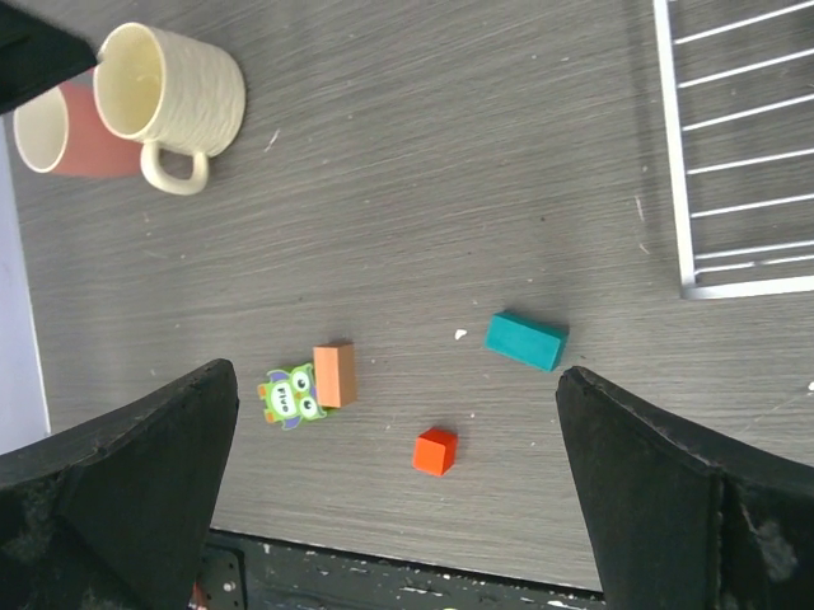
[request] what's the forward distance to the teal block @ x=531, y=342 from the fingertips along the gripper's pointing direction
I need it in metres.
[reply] 0.139 metres more.
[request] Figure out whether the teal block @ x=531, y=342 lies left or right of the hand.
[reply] The answer is right.
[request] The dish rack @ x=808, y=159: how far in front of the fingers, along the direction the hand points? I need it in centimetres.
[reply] 18.1 centimetres in the pointing direction.
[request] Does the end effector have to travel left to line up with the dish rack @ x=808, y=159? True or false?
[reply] false
